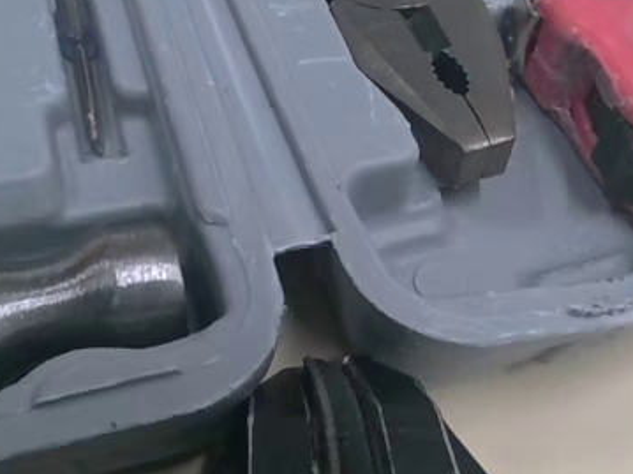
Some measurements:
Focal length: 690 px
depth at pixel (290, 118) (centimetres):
10.7
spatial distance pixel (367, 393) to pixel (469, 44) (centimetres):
6.8
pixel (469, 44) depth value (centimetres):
12.3
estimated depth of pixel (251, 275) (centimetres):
8.6
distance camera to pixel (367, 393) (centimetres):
8.2
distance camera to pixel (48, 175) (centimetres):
9.9
